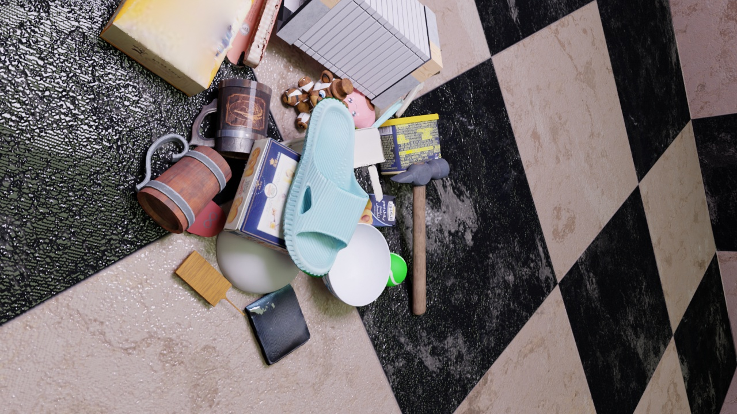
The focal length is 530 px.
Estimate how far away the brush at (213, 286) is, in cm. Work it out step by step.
Opposite edges: (183, 260), (243, 315)
Real span across the line of sight ≈ 12.3 cm
Apparent span = √((243 − 183)² + (315 − 260)²) = 81 px
Depth = focal length × real span / apparent span = 530 × 12.3 / 81 = 80.5 cm
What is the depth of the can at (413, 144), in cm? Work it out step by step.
Opposite edges: (382, 144), (440, 145)
Real span across the line of sight ≈ 11.6 cm
Apparent span = √((440 − 382)² + (145 − 144)²) = 58 px
Depth = focal length × real span / apparent span = 530 × 11.6 / 58 = 106.0 cm
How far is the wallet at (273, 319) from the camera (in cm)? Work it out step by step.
Opposite edges: (267, 293), (290, 352)
Real span across the line of sight ≈ 10.5 cm
Apparent span = √((290 − 267)² + (352 − 293)²) = 63 px
Depth = focal length × real span / apparent span = 530 × 10.5 / 63 = 88.3 cm
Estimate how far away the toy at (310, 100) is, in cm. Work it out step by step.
Opposite edges: (294, 124), (351, 81)
Real span across the line of sight ≈ 12.0 cm
Apparent span = √((351 − 294)² + (124 − 81)²) = 71 px
Depth = focal length × real span / apparent span = 530 × 12.0 / 71 = 89.6 cm
